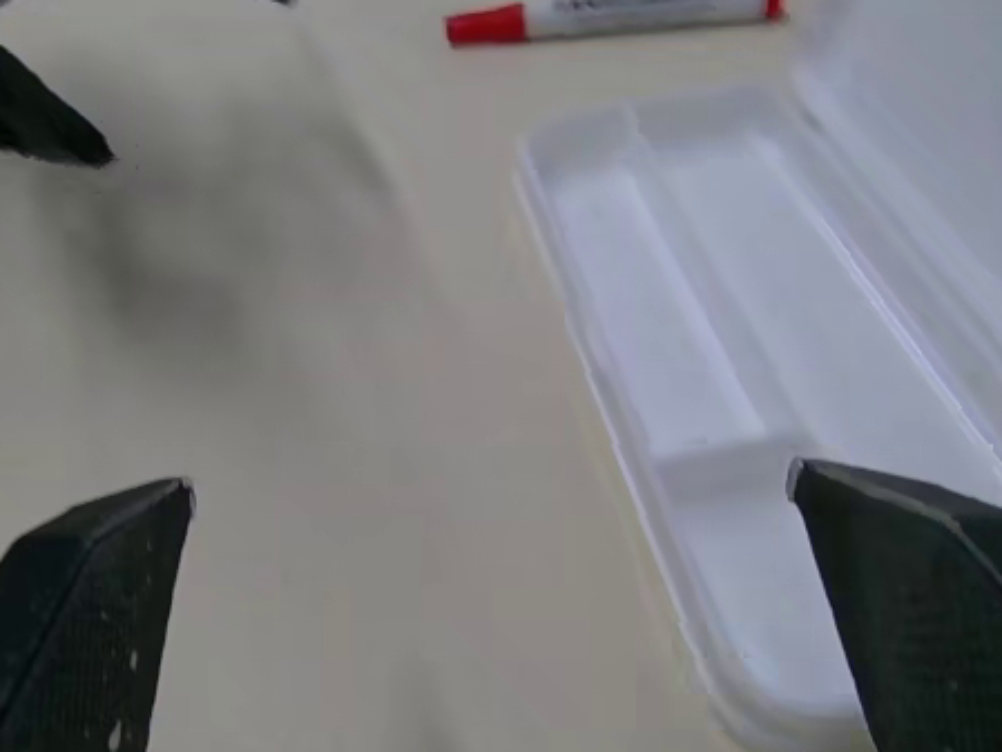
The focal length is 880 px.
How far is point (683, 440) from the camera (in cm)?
22.8
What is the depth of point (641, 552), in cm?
20.9
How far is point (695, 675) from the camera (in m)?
0.190
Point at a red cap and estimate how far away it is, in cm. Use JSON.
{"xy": [503, 23], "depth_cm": 36.0}
